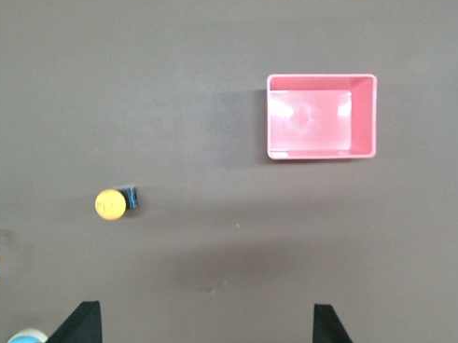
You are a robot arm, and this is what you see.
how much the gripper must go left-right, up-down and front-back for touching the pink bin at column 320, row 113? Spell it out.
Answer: right by one hundred forty-three millimetres, then up by one hundred nineteen millimetres, then forward by three hundred ninety-one millimetres
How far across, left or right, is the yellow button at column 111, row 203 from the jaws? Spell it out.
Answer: left by one hundred forty-four millimetres
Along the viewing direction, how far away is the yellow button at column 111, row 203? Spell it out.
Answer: four hundred sixty-one millimetres
